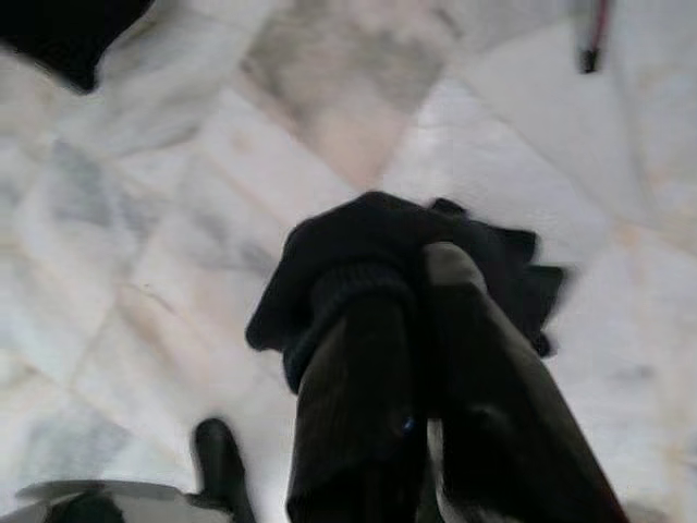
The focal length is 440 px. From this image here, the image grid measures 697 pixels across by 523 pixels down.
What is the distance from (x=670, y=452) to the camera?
0.577 meters

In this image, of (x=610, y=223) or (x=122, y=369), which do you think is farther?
(x=122, y=369)

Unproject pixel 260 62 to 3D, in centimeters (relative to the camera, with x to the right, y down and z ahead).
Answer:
(-15.0, -32.3, 73.0)

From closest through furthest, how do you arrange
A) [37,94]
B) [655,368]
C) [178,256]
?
[655,368], [178,256], [37,94]

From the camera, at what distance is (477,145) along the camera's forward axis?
636 millimetres

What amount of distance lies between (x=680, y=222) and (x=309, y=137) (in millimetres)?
524

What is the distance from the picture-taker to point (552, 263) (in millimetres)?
608

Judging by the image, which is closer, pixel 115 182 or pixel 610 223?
pixel 610 223

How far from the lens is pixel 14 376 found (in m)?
0.756

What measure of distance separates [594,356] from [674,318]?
11.1 cm

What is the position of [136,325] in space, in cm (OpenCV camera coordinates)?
(-34.6, 10.8, 71.2)

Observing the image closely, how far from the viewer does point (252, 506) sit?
0.606 m

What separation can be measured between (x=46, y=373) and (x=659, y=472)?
0.931m

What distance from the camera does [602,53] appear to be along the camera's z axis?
61.6 centimetres

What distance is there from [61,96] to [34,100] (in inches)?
2.29

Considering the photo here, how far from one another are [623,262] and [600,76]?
0.259 meters

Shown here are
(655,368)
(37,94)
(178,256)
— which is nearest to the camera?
(655,368)

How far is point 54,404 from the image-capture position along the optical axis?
0.735 m

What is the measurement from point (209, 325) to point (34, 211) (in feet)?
1.393

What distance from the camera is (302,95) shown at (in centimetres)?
69.5

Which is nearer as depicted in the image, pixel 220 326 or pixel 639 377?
pixel 639 377

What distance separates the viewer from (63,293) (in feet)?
2.470

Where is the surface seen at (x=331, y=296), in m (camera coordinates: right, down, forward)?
(-0.003, 0.007, 0.076)
